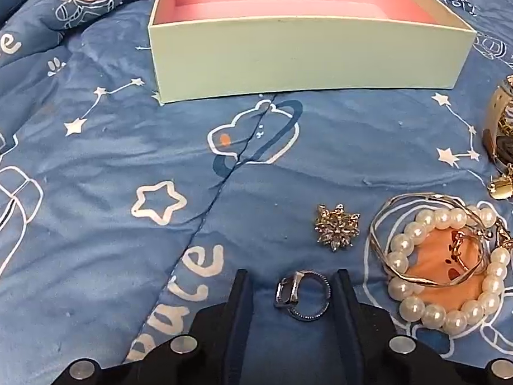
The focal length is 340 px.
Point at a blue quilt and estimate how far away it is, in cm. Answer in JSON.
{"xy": [60, 216], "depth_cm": 12.1}
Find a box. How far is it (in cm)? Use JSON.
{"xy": [236, 22], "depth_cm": 15.6}
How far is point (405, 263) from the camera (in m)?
0.128
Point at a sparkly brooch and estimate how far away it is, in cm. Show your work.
Position in the image: (336, 226)
Edge pixels: (314, 226), (358, 228)
Span in pixels = sqrt((358 - 314)**2 + (228 - 226)**2) = 44 px
Actual span ~ 1.8 cm
Distance = focal length * actual span / span in pixels = 340 * 1.8 / 44 = 13.9 cm
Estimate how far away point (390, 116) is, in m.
0.192
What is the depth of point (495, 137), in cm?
17.6
